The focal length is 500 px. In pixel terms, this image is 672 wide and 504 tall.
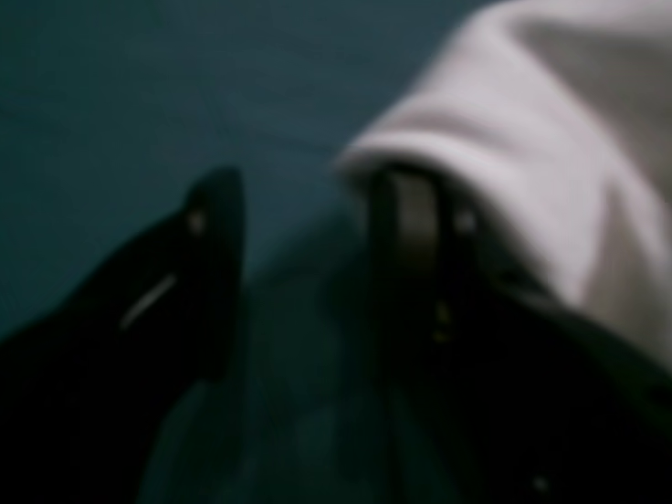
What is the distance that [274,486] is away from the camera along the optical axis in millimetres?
153

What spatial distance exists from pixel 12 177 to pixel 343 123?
0.097m

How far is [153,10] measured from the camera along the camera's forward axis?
0.140 metres

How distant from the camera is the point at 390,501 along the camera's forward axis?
15.6 cm

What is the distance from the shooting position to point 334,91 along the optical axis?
0.477 ft

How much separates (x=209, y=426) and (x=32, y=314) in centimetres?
6.2

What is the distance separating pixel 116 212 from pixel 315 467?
97 mm

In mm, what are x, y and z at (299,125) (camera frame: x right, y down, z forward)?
(-11, -37, 145)

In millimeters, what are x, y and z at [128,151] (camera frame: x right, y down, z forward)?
(-60, -29, 142)

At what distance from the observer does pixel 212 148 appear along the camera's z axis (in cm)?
14.4

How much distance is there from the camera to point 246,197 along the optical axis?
5.73 inches

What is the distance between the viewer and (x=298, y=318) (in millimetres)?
150

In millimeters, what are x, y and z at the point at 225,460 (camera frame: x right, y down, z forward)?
(-34, 63, 151)

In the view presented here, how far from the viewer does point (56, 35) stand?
13.8cm

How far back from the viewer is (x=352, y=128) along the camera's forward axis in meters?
0.146

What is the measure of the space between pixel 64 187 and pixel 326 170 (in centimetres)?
7.6

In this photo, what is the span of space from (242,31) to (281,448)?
0.125m

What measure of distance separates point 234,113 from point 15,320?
0.289ft
